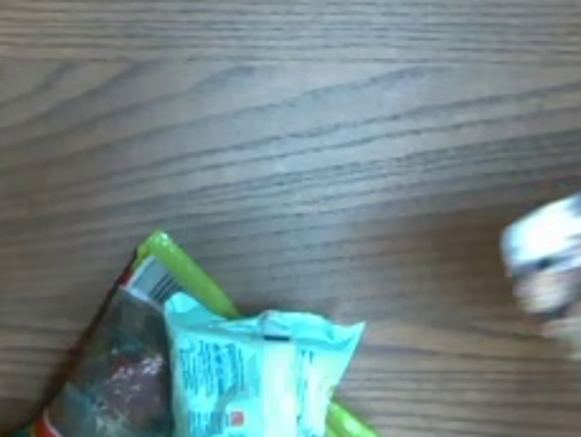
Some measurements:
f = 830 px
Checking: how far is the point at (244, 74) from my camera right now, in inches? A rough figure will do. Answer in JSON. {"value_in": 15}
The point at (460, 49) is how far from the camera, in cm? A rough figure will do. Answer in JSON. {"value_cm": 40}
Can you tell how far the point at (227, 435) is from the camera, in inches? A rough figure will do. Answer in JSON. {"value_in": 13}
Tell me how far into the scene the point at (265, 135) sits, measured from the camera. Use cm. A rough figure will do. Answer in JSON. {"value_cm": 39}
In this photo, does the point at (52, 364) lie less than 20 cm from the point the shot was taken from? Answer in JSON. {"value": false}
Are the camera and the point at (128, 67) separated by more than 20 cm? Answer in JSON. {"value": true}
